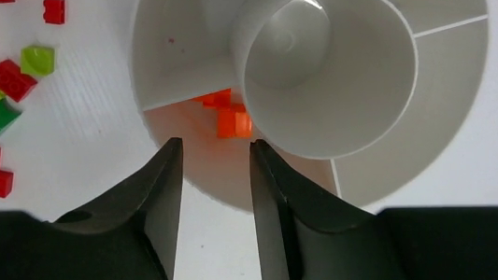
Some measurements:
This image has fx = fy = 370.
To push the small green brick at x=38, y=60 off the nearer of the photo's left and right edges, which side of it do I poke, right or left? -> right
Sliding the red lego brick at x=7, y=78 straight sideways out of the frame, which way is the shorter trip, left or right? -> left
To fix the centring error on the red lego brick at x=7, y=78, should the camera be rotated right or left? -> left
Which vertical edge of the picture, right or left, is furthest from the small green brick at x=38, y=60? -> right
